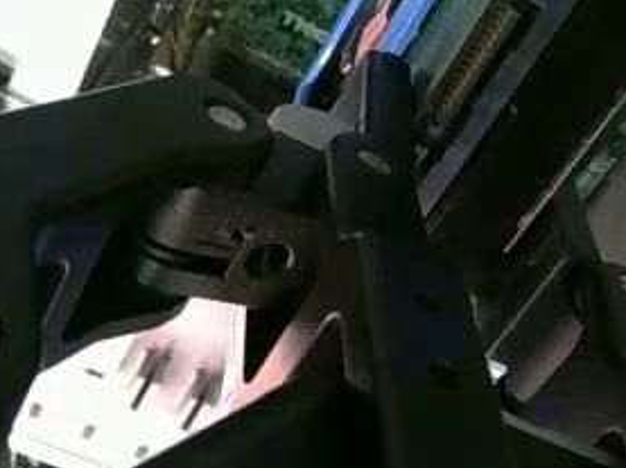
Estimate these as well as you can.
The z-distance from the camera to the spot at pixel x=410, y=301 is 0.090 m.
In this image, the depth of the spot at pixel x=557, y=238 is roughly 0.132 m.
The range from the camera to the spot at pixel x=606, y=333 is 0.112 m.
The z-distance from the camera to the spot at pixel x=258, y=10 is 0.445 m.
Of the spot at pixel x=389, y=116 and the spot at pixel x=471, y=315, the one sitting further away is the spot at pixel x=389, y=116.
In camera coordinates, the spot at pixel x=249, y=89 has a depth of 0.400 m.
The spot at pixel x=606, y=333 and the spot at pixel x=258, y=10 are 0.361 m apart.
